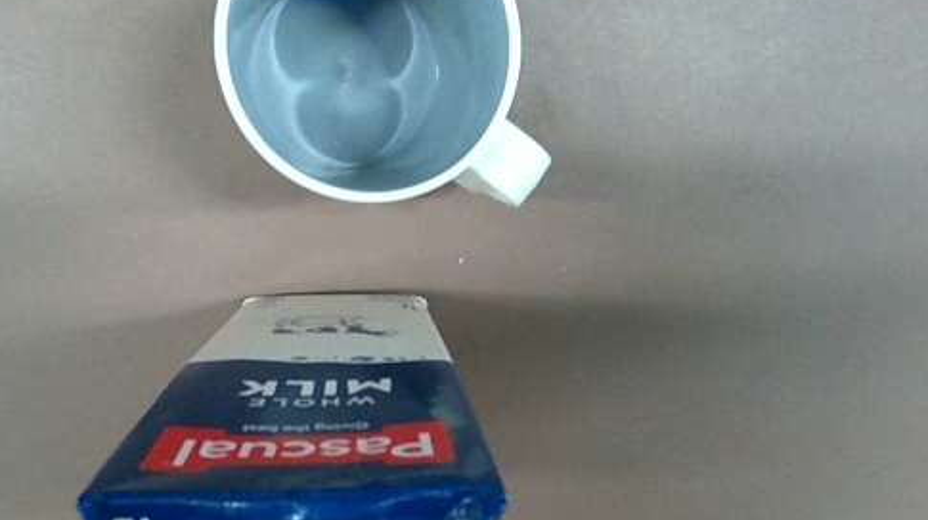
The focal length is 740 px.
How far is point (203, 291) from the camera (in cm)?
30.5
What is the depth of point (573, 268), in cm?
31.5
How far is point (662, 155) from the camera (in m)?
0.305
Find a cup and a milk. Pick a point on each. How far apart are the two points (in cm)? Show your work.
Cup: pixel (370, 41), depth: about 28.3 cm
Milk: pixel (314, 455), depth: about 13.4 cm
Offset across the image: about 13.8 cm
Depth offset = 28.3 - 13.4 = 14.9 cm
Distance = sqrt(offset across the image^2 + depth offset^2) = sqrt(13.8^2 + 14.9^2) = 20.3 cm
